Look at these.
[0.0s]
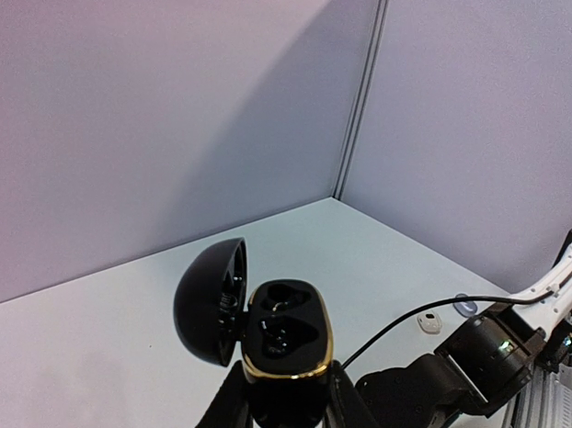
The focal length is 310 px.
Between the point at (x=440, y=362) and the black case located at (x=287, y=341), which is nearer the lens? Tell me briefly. The black case located at (x=287, y=341).
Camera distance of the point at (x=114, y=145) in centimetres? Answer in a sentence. I'd say 44.9 centimetres.
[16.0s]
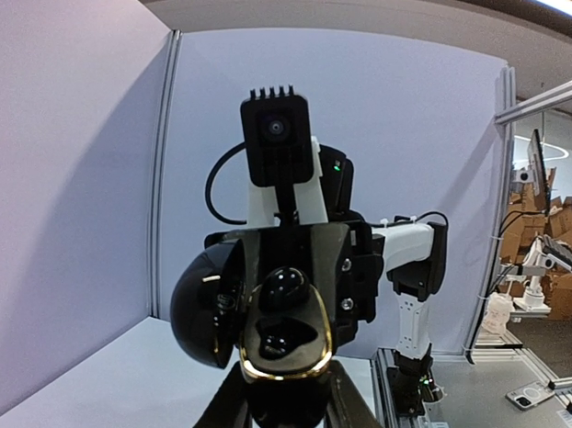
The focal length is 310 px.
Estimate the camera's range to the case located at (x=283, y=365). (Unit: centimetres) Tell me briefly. 6.5 centimetres or so.
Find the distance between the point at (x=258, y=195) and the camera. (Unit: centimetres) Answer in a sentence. Its depth is about 18.3 centimetres.
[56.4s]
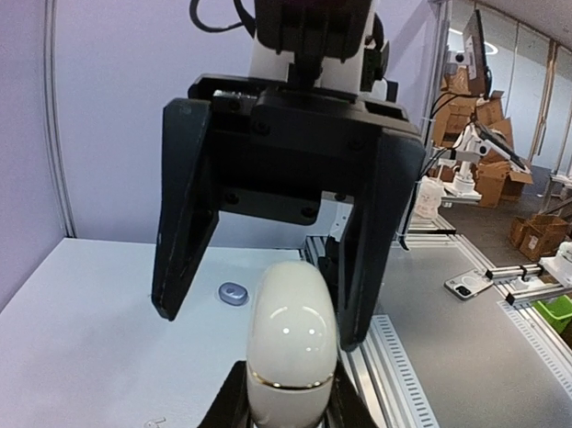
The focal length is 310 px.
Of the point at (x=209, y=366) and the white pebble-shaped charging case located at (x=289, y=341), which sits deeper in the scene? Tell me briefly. The point at (x=209, y=366), I'd say.
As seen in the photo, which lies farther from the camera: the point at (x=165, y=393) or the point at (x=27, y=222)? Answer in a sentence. The point at (x=27, y=222) is farther.
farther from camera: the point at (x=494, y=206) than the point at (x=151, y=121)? yes
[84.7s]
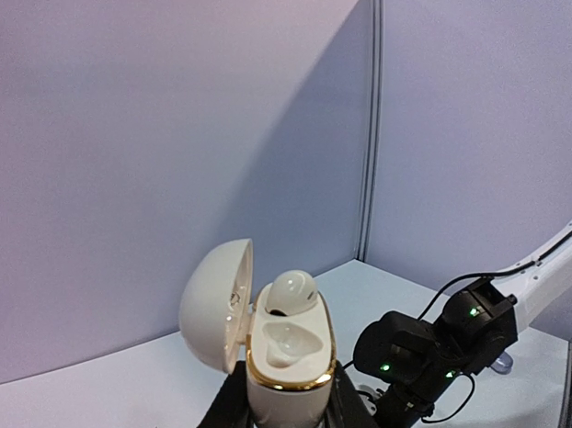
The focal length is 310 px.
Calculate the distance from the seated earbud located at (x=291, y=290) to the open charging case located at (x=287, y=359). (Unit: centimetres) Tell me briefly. 2.2 centimetres or so.
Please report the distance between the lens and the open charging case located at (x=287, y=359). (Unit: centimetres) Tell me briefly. 6.7 centimetres.
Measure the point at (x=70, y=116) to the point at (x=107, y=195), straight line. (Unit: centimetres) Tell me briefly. About 14.3 centimetres.
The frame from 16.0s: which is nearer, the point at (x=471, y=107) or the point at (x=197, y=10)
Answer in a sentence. The point at (x=471, y=107) is nearer.
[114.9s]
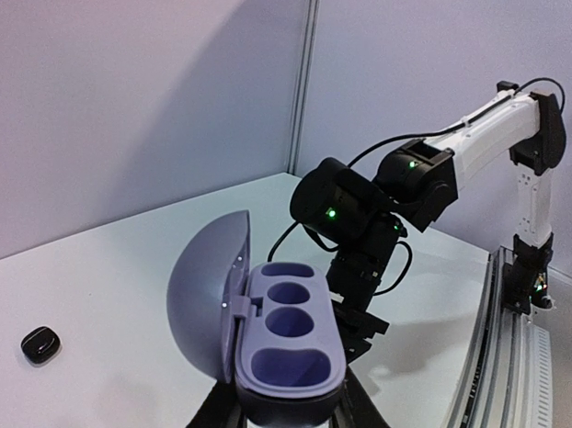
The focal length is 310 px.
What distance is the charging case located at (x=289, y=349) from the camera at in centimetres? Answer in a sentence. That's 6.7 centimetres.
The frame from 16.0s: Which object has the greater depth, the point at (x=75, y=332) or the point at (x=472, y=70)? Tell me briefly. The point at (x=472, y=70).
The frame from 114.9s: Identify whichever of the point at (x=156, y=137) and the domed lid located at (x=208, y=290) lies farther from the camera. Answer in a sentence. I'd go with the point at (x=156, y=137).
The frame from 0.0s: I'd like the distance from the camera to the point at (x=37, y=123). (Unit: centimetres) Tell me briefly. Estimated at 33.5 centimetres.
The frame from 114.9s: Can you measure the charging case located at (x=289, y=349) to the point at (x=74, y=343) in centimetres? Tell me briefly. Around 40.1 centimetres.
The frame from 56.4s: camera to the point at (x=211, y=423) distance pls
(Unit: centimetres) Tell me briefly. About 5.9 centimetres from the camera.
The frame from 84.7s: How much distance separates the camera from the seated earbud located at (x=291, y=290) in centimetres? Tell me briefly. Estimated at 8.5 centimetres.
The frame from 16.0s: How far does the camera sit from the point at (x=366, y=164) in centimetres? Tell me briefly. Close to 82.5 centimetres.
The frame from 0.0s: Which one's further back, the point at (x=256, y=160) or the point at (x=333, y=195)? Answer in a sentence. That's the point at (x=333, y=195).
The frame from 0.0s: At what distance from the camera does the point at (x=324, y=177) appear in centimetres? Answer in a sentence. It's 98.6 centimetres away.
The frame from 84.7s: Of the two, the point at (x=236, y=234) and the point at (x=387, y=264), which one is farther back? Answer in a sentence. It would be the point at (x=387, y=264).
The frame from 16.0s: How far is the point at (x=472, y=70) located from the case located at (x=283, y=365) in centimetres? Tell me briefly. Somewhere around 98.4 centimetres.
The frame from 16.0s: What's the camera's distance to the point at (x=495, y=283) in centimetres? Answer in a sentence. I'd say 77.8 centimetres.
